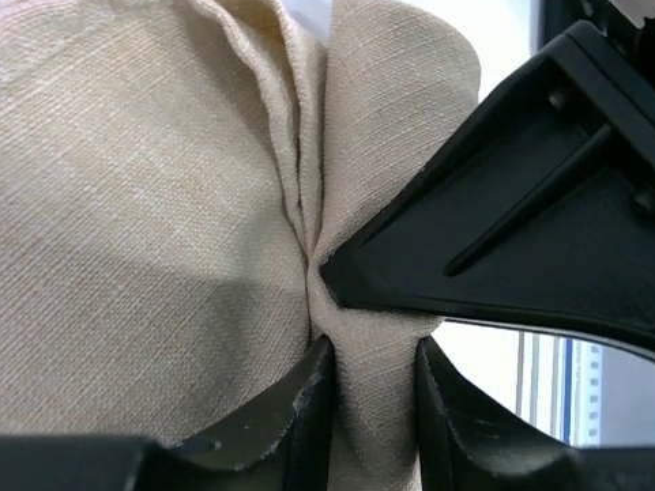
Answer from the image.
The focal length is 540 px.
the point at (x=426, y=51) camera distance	14.7 centimetres.
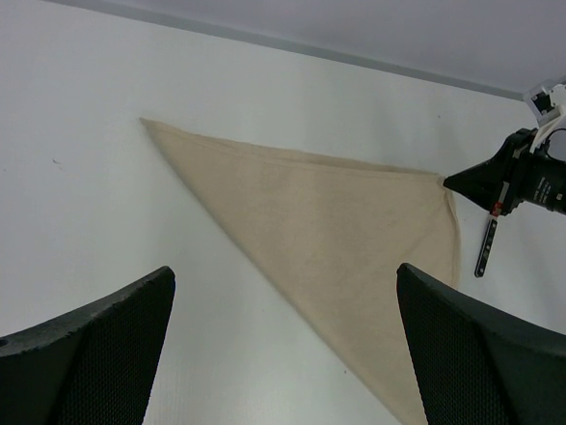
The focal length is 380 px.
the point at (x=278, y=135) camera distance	56.8 centimetres.
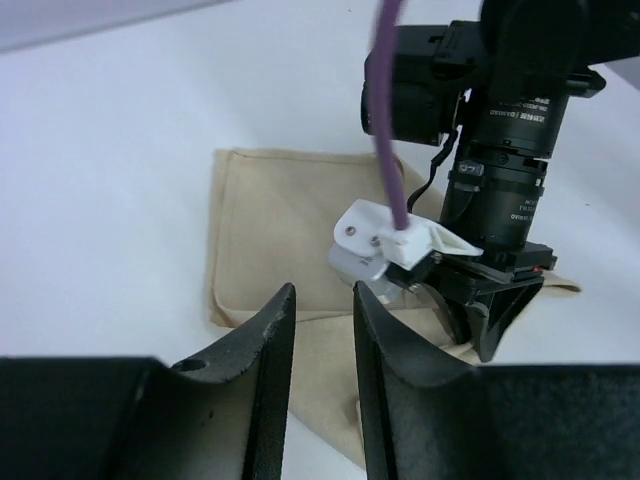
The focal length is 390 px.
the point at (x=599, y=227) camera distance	41.8 centimetres.
